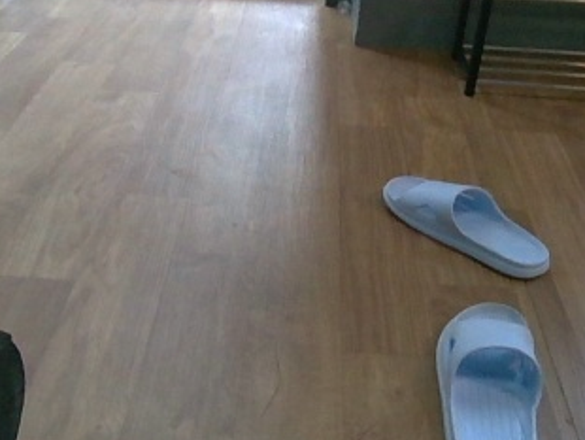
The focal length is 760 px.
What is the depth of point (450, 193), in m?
0.988
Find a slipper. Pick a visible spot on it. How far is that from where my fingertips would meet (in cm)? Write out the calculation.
Where the fingertips would meet: pixel (320, 360), depth ≈ 10.2 cm
Slipper: pixel (463, 218), depth ≈ 96.8 cm
Forward = object depth − fingertip depth = 96.8 − 10.2 = 86.6 cm
Right of the fingertips ≈ 25.9 cm
Down from the fingertips ≈ -0.1 cm
Straight-line distance = √(forward² + right² + down²) = √(86.6² + 25.9² + (-0.1)²) = 90.4 cm
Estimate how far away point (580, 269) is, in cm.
92.4
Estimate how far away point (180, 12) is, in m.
1.729
